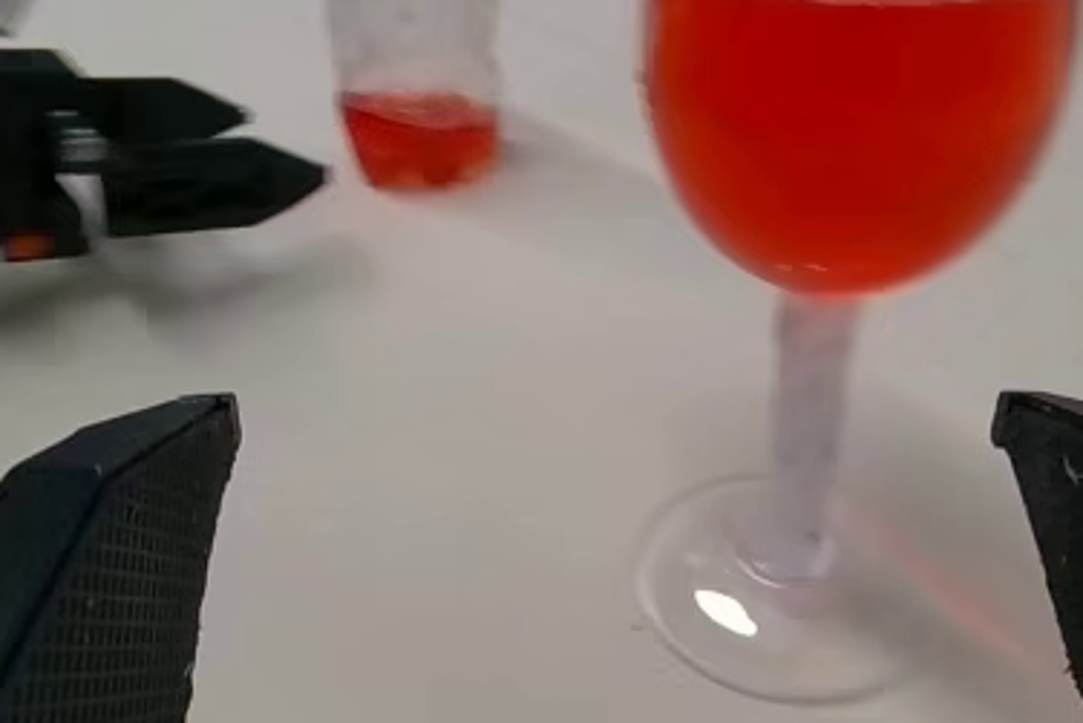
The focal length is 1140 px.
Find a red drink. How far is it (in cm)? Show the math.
Pixel: (856, 67)
Edge pixels: (649, 92), (1061, 92)
Size in the image = 1061 - 649 = 412 px
Physical size ≈ 6.3 cm
Distance from the camera = focal length · physical size / size in the image = 1140 · 6.3 / 412 = 17.4 cm
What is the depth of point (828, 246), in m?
0.183
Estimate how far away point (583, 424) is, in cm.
31.5
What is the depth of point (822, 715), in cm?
23.7
